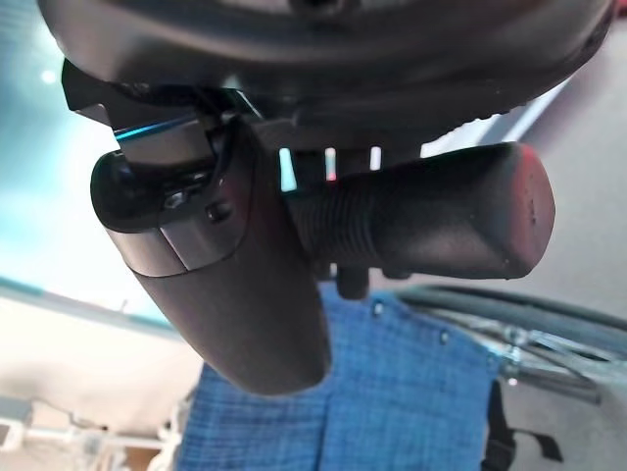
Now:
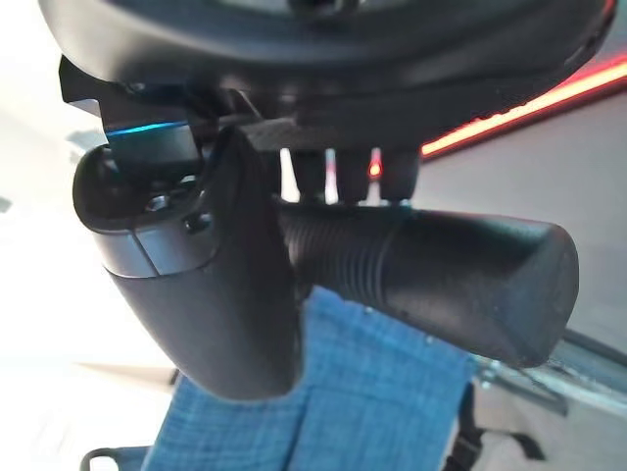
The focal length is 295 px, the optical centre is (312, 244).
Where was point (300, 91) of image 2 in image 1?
on the gripper
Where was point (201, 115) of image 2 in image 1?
on the gripper
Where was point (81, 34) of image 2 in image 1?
on the gripper
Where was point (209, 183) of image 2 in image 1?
on the gripper
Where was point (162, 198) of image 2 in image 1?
moved
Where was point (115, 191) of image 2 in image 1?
on the gripper
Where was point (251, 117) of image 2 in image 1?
on the gripper
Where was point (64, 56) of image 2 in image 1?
on the gripper
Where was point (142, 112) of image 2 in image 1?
on the gripper
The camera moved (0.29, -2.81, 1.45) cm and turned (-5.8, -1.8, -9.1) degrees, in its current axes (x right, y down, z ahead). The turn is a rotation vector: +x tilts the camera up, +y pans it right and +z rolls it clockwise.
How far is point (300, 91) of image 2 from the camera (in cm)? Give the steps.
Same point in image 1: it moves with the camera, so can't triangulate
Depth ≈ 5.2 cm
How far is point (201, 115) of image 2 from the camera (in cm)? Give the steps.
Same point in image 1: it moves with the camera, so can't triangulate
Depth ≈ 5.7 cm
